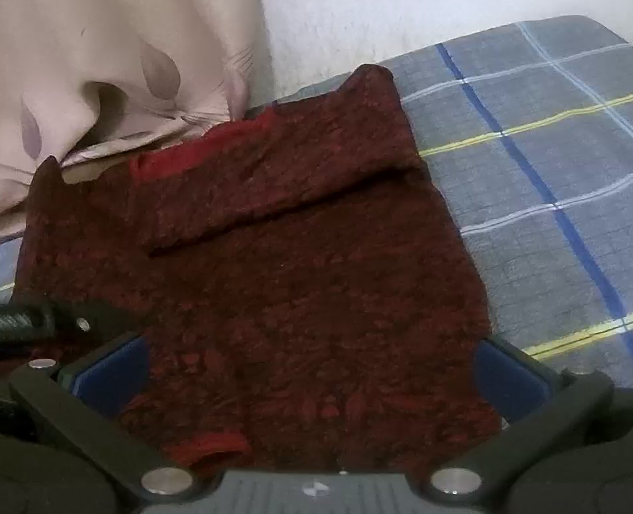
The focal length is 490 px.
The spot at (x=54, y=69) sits 54cm from the camera.
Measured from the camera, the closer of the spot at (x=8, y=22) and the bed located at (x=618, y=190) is the bed located at (x=618, y=190).
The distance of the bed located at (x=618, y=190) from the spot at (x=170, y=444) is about 32cm.
